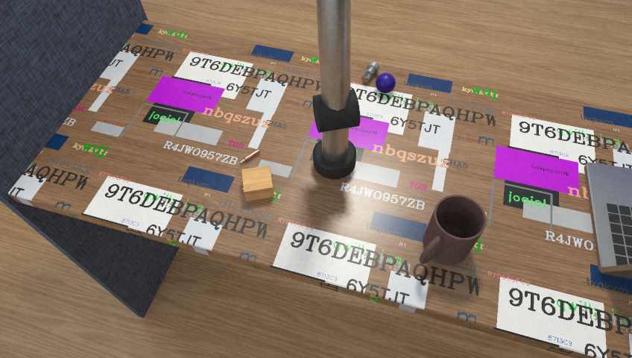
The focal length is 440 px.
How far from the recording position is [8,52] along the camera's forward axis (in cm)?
72.6

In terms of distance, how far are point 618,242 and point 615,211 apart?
58 millimetres

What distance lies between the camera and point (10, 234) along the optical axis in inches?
61.16

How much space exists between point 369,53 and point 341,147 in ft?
4.619

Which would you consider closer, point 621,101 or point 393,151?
point 393,151

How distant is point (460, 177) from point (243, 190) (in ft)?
1.260

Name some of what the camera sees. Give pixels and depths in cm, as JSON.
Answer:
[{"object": "ball", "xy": [385, 83], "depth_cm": 87.3}, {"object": "mug", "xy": [456, 223], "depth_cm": 72.1}, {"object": "block", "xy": [257, 183], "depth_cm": 75.4}, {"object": "bolt", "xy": [370, 71], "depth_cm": 91.2}]

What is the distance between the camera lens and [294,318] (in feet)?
4.513

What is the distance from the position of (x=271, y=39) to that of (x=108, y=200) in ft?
4.916

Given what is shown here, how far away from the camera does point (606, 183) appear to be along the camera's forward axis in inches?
30.00

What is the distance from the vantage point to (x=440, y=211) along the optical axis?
2.269ft

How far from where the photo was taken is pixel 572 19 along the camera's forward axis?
2.137 meters

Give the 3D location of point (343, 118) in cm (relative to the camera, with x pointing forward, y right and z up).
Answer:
(67.2, 4.2, 9.1)

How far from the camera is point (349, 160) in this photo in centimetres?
77.0

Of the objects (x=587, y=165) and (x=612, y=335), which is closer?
(x=612, y=335)

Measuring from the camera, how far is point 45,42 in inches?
31.14

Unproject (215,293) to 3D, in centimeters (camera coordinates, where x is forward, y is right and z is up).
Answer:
(142.3, -32.1, -36.6)

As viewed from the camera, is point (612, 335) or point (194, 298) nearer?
point (612, 335)
